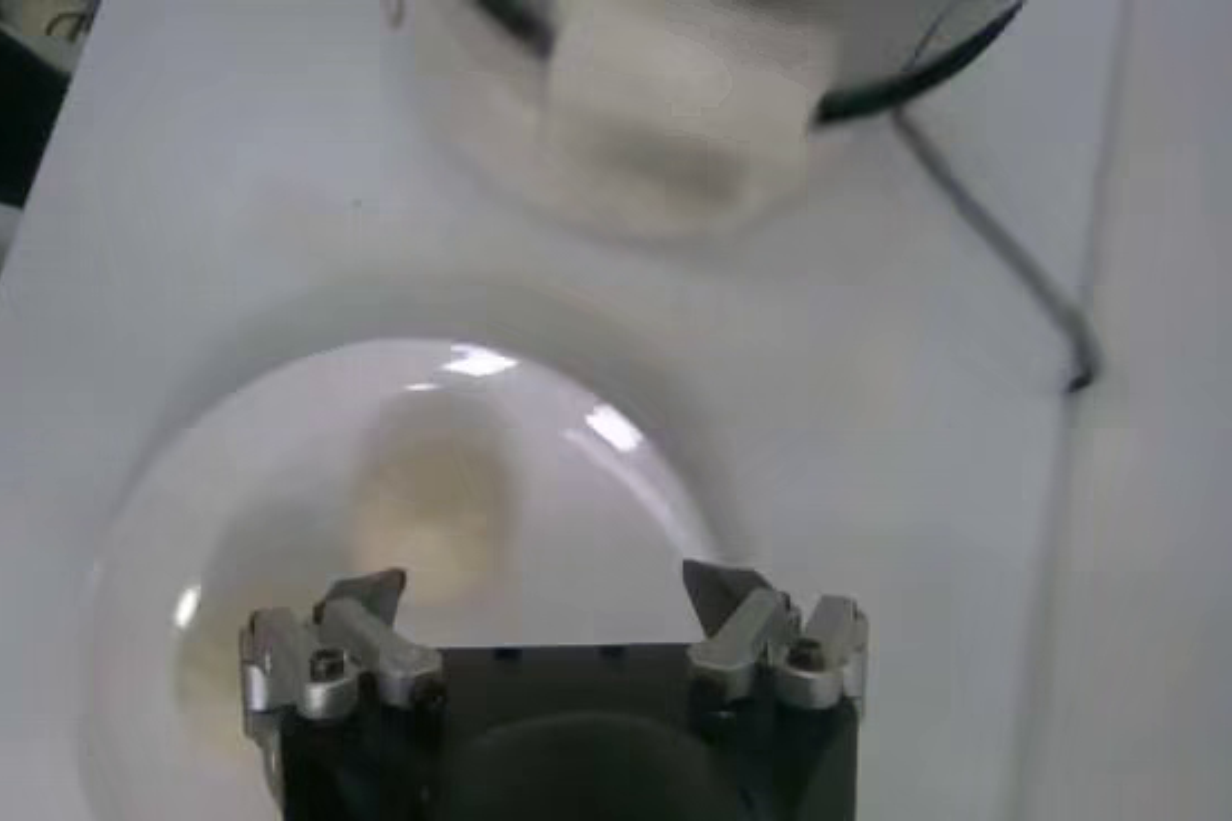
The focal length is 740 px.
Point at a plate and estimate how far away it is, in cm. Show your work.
Position in the image: (420, 454)
Endpoints: (88, 673), (646, 435)
Size in pixels = √((646 - 88)² + (673 - 435)²) = 607 px
Real size ≈ 28.9 cm
Depth = focal length · real size / size in pixels = 740 · 28.9 / 607 = 35.2 cm
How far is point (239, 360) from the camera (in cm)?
38.2
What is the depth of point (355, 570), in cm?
37.2
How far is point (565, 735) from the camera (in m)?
0.132
